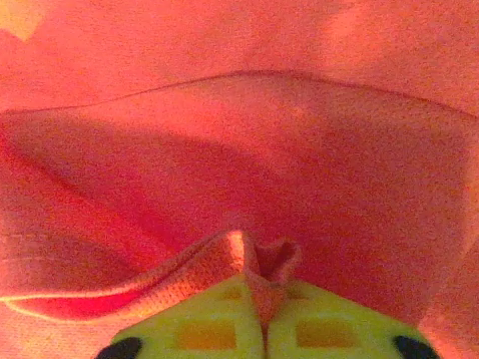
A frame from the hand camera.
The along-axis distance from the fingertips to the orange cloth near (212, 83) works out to 0.055 metres.
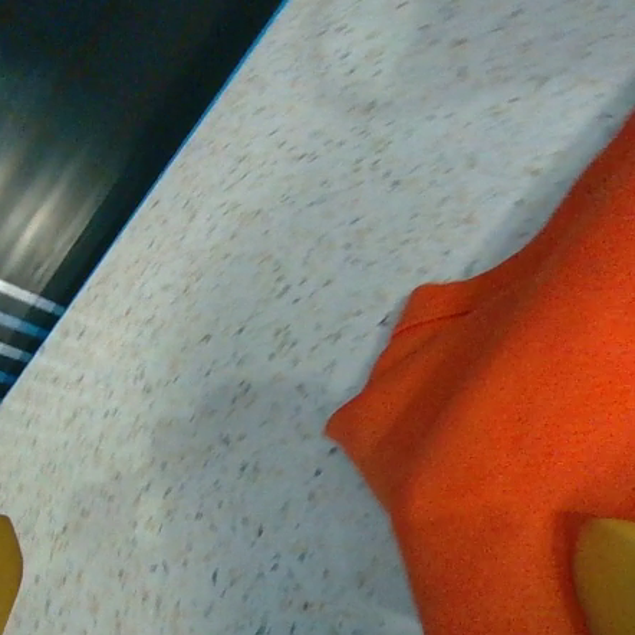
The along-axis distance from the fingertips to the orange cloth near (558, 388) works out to 0.019 metres.
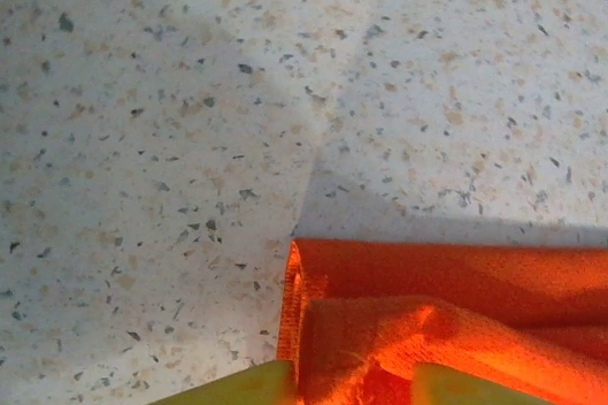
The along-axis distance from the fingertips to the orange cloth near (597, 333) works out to 0.027 metres.
